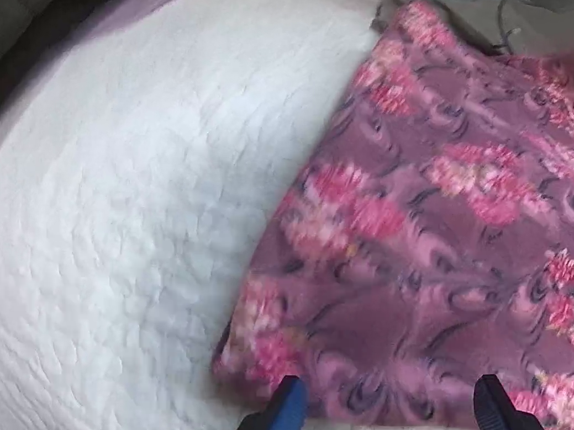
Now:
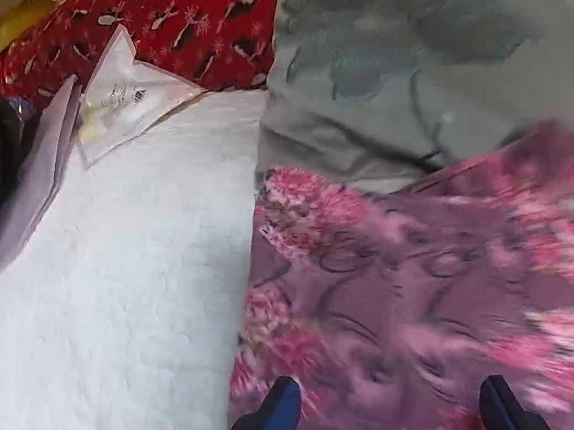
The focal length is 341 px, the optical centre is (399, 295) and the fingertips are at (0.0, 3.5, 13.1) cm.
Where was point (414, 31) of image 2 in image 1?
out of view
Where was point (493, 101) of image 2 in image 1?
[548, 32]
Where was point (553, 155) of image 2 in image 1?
out of view
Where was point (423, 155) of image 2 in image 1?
[494, 44]
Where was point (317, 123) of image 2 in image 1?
[431, 4]
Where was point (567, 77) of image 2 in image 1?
out of view
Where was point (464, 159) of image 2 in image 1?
[520, 55]
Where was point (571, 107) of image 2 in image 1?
out of view
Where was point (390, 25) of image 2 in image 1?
out of view
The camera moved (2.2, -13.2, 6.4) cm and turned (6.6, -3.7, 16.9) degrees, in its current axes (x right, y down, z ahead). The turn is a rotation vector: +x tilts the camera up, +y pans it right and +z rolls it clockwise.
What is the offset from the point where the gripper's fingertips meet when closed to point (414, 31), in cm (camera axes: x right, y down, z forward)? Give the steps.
Same point in image 1: out of view, so can't triangulate
Depth by eye: about 17.7 cm
Right of the camera: about 1.0 cm
Down from the camera: about -17.6 cm
From the fingertips = (right, down, depth) - fingertips = (1.0, -17.6, 17.7) - (0.0, 3.5, 13.1) = (1.0, -21.1, 4.6) cm
Would closing now pinch that exact spot? no
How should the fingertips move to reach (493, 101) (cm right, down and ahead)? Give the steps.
Same point in image 1: (548, 32)
Lens distortion: too large to triangulate
Depth by eye: about 19.1 cm
Right of the camera: about 6.1 cm
Down from the camera: about -12.7 cm
From the fingertips = (right, down, depth) - fingertips = (6.1, -12.7, 19.1) - (0.0, 3.5, 13.1) = (6.1, -16.2, 6.0) cm
Would closing now pinch that exact spot? no
